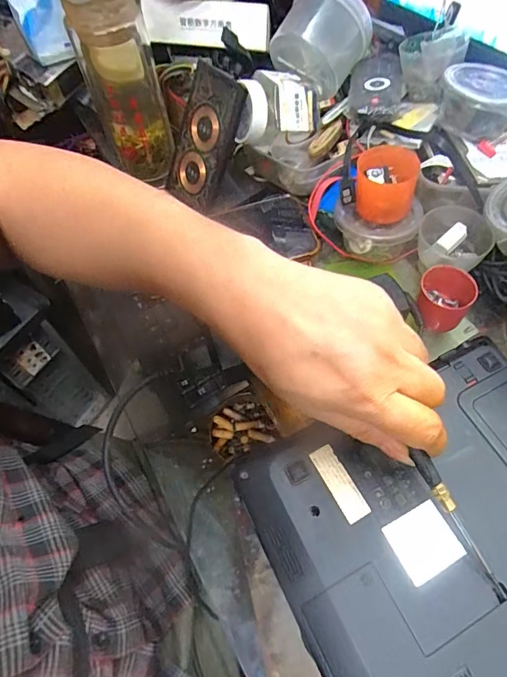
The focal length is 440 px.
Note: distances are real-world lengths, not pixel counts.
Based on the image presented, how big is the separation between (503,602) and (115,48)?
496mm

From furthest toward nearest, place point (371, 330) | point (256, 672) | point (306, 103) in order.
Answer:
point (306, 103) > point (256, 672) > point (371, 330)

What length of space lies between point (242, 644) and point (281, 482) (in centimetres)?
19.2

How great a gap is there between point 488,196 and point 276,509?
1.009 ft

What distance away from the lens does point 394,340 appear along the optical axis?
0.242m

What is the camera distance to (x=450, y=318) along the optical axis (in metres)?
0.364

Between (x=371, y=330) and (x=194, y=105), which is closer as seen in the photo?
(x=371, y=330)

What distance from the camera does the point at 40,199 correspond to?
311 millimetres

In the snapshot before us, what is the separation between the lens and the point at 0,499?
0.333m

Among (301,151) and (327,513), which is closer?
(327,513)

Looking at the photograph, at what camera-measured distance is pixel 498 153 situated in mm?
393

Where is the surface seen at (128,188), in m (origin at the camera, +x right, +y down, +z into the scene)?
(-0.087, -0.105, 0.312)

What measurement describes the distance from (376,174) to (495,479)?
26.6 centimetres

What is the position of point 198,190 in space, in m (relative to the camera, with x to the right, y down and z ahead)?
(-0.053, -0.147, 0.437)

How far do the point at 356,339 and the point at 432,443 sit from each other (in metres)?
0.070

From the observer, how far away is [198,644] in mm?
489

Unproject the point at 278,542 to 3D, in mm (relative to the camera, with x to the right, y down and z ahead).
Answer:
(16, 127, 275)

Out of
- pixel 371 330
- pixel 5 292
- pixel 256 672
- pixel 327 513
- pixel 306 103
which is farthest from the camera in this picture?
pixel 5 292

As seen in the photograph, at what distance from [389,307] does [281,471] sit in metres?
0.127

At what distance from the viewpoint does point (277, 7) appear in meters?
0.445

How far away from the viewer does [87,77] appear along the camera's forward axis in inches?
21.09

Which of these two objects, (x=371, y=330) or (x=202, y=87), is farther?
(x=202, y=87)

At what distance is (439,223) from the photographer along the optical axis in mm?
402
